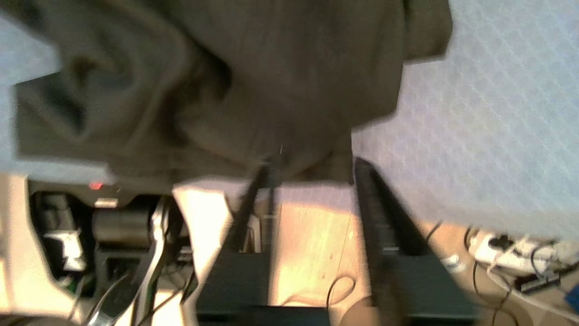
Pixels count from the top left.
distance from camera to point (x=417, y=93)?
14.5cm
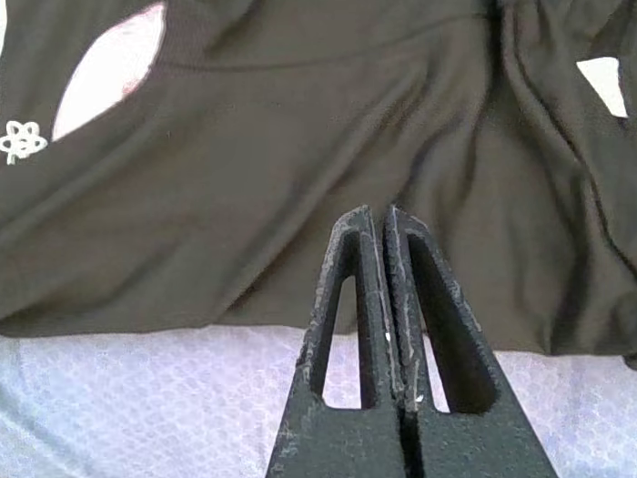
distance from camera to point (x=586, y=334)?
23.5cm
